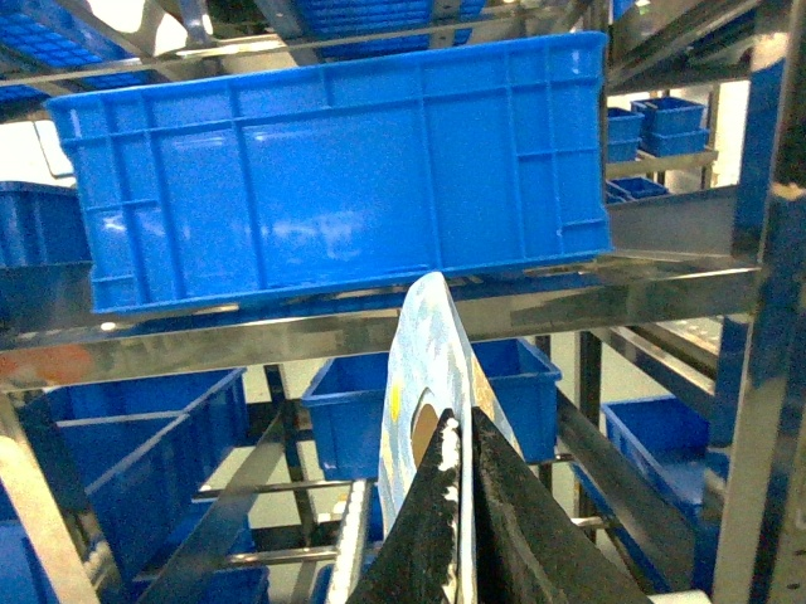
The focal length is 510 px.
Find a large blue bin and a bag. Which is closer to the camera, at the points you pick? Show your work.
Large blue bin: at (341, 164), depth: about 36.9 cm
Bag: at (421, 365), depth: about 14.3 cm
Comparison: 14.3 < 36.9
Closer: bag
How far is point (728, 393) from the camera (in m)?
0.457
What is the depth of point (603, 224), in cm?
39.3
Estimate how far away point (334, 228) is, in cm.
38.0
